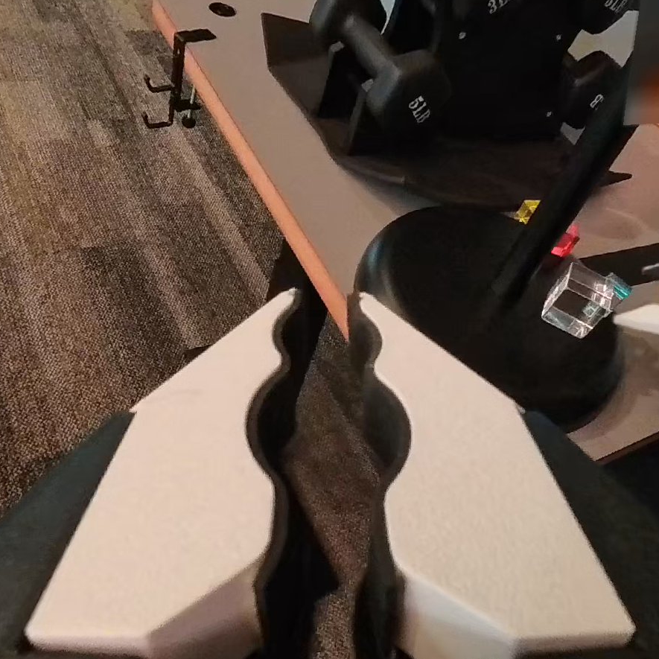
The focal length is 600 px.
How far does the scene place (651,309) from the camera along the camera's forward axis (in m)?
0.424

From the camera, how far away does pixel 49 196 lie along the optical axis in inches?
58.68

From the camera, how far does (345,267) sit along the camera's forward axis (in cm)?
53.3

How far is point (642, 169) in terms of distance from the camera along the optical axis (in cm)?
79.5

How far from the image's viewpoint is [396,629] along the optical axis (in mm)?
75

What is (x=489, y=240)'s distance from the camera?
1.810ft

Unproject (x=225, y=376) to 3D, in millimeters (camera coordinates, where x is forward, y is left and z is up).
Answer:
(104, 18, -9)

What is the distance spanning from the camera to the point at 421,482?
0.082 metres

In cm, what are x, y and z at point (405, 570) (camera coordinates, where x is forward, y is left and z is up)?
(6.9, -0.9, -2.9)

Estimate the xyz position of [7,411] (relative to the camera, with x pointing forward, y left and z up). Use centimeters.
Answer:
(110.5, 59.3, -15.6)

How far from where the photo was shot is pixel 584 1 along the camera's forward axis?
584 millimetres

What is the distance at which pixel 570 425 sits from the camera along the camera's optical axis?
0.466m
